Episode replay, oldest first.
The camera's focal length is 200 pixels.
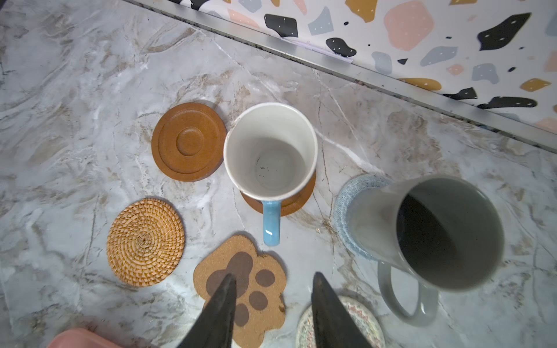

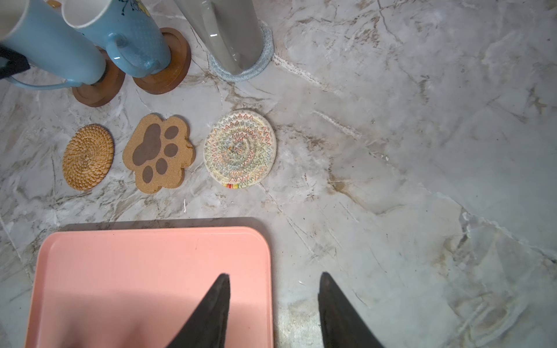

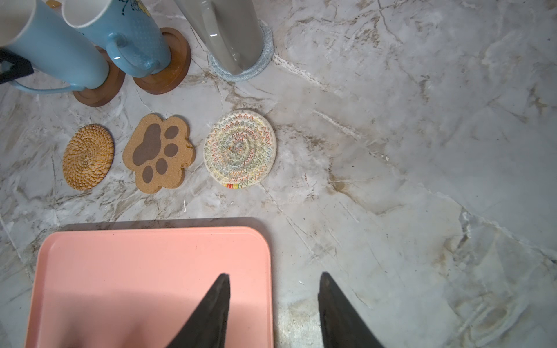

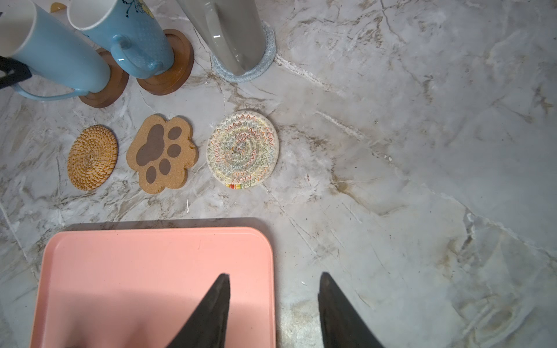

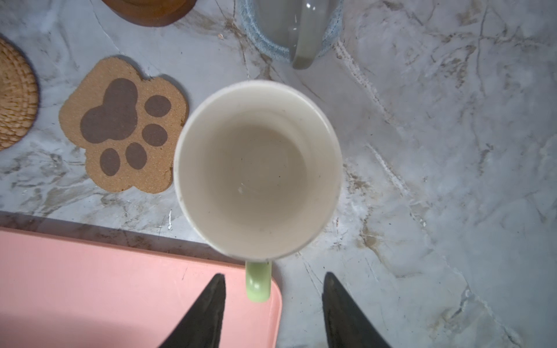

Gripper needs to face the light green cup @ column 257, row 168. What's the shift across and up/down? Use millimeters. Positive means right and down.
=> -18, -5
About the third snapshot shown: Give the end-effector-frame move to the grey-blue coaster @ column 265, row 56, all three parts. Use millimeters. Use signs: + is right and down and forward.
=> -15, -101, 261
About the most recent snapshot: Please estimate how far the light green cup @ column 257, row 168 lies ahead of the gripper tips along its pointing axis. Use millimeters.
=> 111
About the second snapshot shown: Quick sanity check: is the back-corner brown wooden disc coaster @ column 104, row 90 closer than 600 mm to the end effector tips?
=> yes
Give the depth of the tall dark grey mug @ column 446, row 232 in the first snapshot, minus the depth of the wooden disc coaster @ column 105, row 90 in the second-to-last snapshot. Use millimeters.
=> -169
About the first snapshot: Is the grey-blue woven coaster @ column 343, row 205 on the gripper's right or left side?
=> right
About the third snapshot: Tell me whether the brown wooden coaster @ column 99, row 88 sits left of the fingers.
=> yes
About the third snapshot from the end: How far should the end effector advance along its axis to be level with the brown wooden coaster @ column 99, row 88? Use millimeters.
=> 305
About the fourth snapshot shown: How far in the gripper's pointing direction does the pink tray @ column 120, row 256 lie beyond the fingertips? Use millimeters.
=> 146
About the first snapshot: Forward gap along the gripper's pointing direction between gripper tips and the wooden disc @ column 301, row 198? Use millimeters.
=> 156
